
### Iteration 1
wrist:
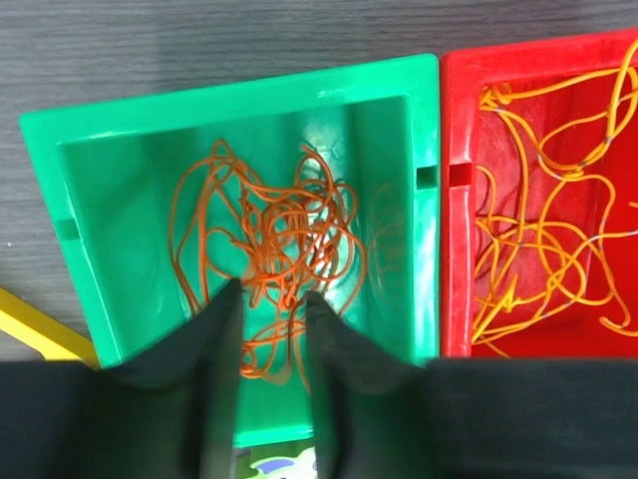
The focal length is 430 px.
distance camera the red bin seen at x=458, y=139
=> 13.0 centimeters
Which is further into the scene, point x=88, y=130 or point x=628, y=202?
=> point x=628, y=202
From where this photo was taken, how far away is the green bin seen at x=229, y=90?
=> 11.9 centimeters
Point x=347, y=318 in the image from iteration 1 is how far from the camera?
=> 23.7 centimeters

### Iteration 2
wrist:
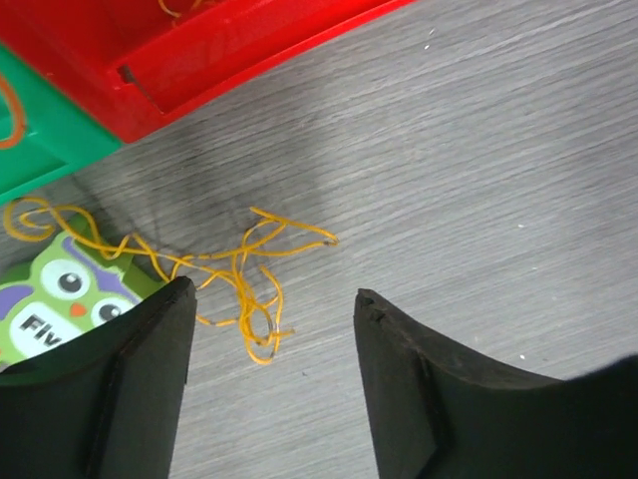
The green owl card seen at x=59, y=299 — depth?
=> 15.5 centimeters
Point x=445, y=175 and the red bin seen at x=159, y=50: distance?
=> 12.5 centimeters
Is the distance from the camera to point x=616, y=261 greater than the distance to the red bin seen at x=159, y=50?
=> yes
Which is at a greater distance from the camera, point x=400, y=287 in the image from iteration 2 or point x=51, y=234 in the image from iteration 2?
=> point x=400, y=287 in the image from iteration 2
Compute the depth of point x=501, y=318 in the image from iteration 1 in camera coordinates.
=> 24.5 centimeters
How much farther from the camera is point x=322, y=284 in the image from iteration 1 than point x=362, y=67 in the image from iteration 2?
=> 6.3 centimeters
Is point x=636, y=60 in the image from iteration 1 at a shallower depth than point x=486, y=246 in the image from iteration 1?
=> yes
